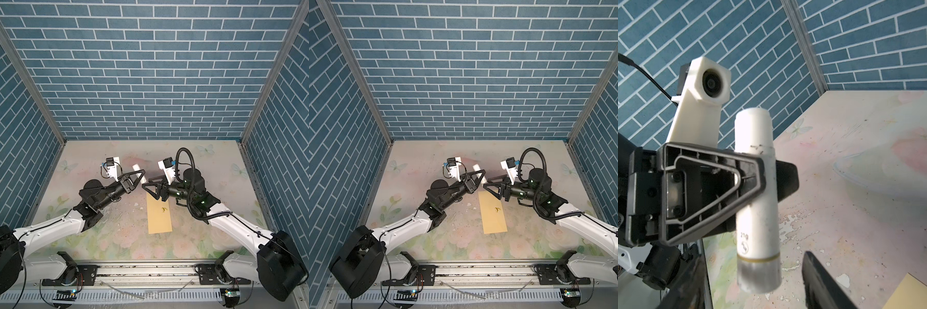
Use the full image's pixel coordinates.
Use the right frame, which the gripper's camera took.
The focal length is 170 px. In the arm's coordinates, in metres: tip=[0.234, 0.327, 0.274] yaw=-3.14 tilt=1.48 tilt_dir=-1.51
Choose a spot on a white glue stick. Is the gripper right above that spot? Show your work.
White glue stick: at (759, 219)
Going straight down, the gripper lands at: (749, 261)
Error right in the image ≈ 0.016 m
Error up in the image ≈ 0.009 m
Image right, in the arm's axes = (cos(yaw), sin(yaw)) = (cos(-3.14), sin(-3.14)) = (-1.000, -0.002)
Image up, in the arm's axes = (-sin(yaw), cos(yaw)) = (0.002, -1.000)
Move = error right * image right + error up * image up = 0.016 * (-1.000, -0.002) + 0.009 * (0.002, -1.000) = (-0.016, -0.009) m
New position = tip + move = (0.234, 0.327) + (-0.016, -0.009) = (0.218, 0.318) m
Distance to move = sqrt((-0.016)^2 + (-0.009)^2) = 0.018 m
Lined up (within 0.02 m)? 0.018 < 0.02, so yes
